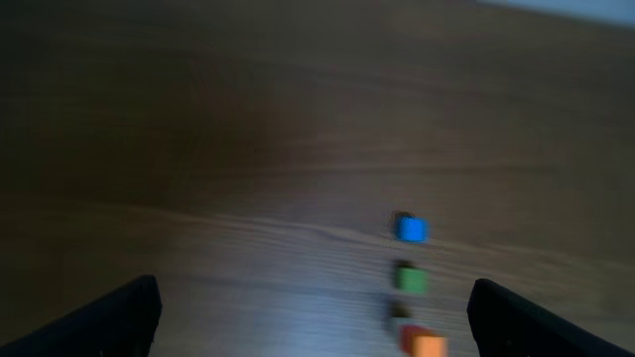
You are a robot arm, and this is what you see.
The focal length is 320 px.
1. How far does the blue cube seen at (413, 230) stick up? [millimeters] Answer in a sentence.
As it sits, the blue cube seen at (413, 230) is 25mm tall.
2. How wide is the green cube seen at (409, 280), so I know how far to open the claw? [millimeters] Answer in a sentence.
Measured across, the green cube seen at (409, 280) comes to 34mm.
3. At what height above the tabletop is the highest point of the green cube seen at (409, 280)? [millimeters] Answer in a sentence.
The top of the green cube seen at (409, 280) is 27mm above the tabletop.
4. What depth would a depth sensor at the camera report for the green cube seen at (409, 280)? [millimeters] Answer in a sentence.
The distance from the camera to the green cube seen at (409, 280) is 378mm.
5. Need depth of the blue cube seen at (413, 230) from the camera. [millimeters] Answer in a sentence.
Seen from the camera, the blue cube seen at (413, 230) lies at a depth of 394mm.
